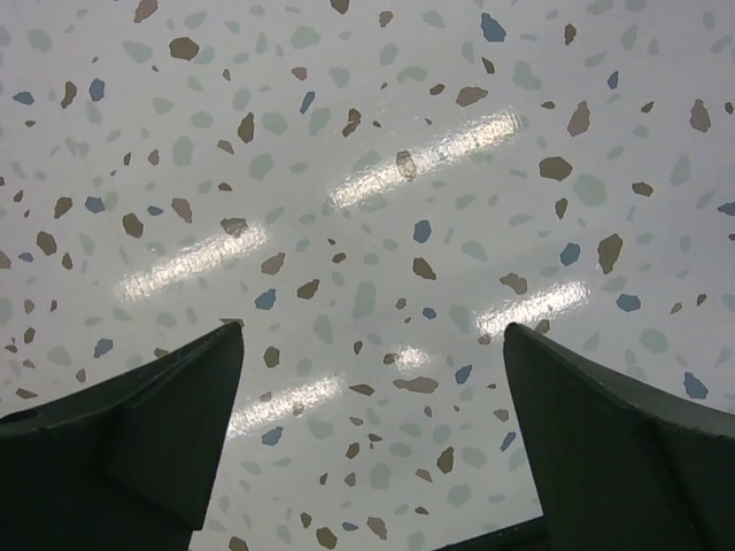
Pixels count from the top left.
Looking at this photo, is the point at (199, 525) or the point at (354, 241) farther from where the picture was taken? Farther: the point at (354, 241)
distance the point at (354, 241) and the point at (54, 55) That's roughly 25.4 cm.
what is distance of the point at (214, 126) to the camera 31.5 cm from the camera.
Find the depth of the point at (54, 55). That's 32.0 cm.
Find the depth of the point at (628, 215). The camera is 29.5 cm from the point at (628, 215).
How far back from the lens is the point at (87, 183)? Roughly 32.8 cm from the viewpoint.
Could you estimate how far the point at (227, 170) is from the camera? The depth is 31.8 cm.
